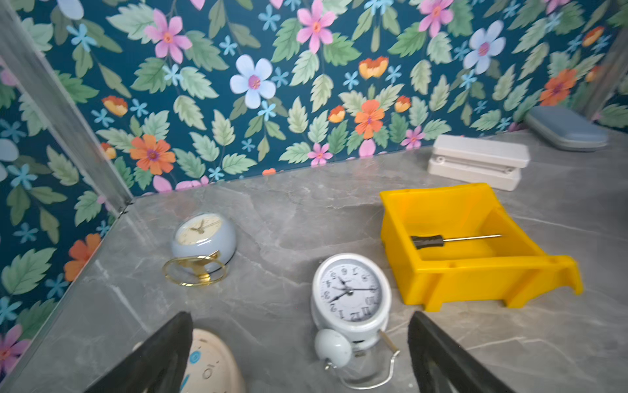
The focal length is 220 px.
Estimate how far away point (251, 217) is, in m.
0.41
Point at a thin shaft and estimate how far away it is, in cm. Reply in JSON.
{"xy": [487, 236], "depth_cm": 30.5}
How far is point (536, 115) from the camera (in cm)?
53.5
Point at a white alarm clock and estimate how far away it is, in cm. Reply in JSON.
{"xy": [206, 235], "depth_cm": 31.1}
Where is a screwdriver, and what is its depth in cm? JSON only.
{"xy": [424, 242], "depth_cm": 31.1}
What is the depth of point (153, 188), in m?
0.53
